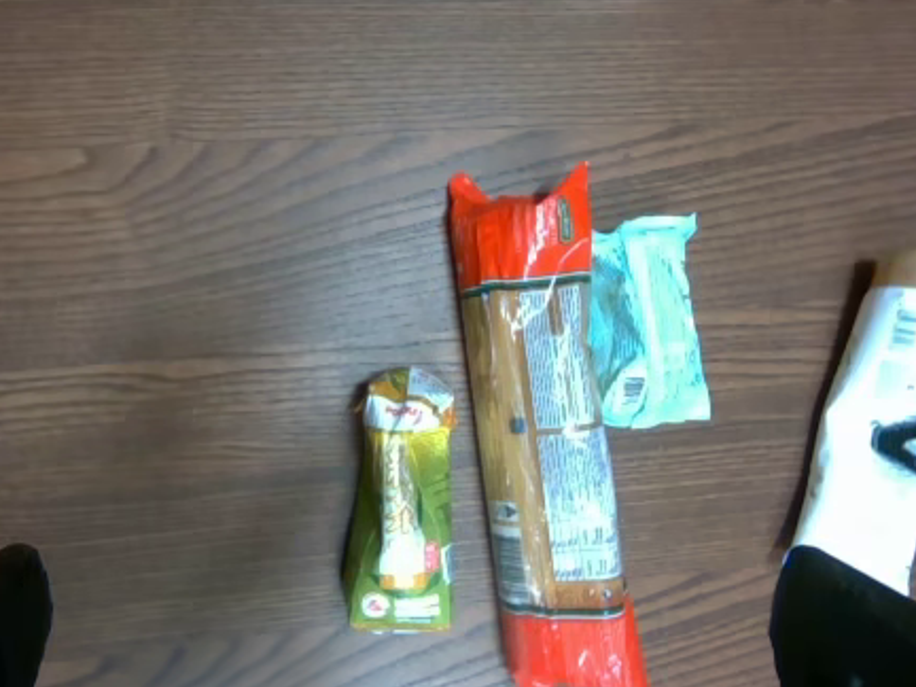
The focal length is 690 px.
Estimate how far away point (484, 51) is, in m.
0.42
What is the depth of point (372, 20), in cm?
41.3
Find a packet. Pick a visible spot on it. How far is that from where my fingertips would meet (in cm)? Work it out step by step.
Where the fingertips would meet: pixel (393, 585), depth ≈ 9.5 cm
Packet: pixel (520, 236), depth ≈ 37.1 cm
Ahead = object depth - fingertip depth = 37.1 - 9.5 = 27.6 cm
Right of the fingertips ≈ 6.6 cm
Down from the fingertips ≈ -9.0 cm
Straight-line distance = sqrt(ahead^2 + right^2 + down^2) = sqrt(27.6^2 + 6.6^2 + (-9.0)^2) = 29.8 cm
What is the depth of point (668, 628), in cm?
42.6
